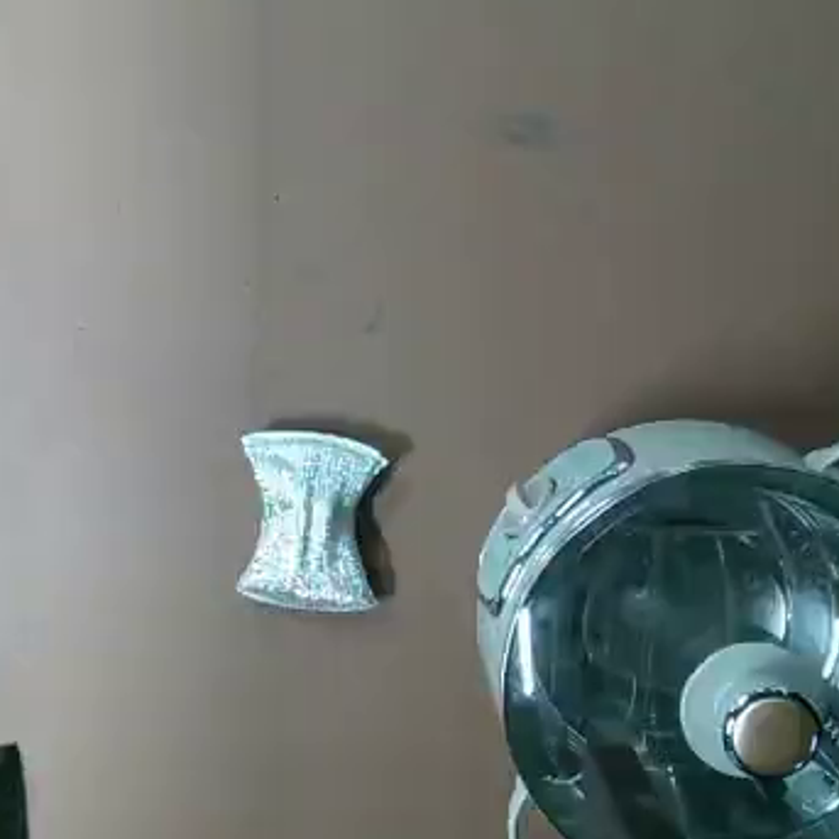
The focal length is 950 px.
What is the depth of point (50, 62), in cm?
59.5
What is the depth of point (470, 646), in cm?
63.1
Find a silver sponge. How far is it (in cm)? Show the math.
Position in the image: (314, 522)
Endpoints: (302, 608), (316, 435)
Size in pixels = √((316 − 302)² + (608 − 435)²) = 174 px
Actual size ≈ 11.6 cm
Distance = focal length × actual size / size in pixels = 950 × 11.6 / 174 = 63.3 cm
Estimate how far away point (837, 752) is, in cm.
50.4
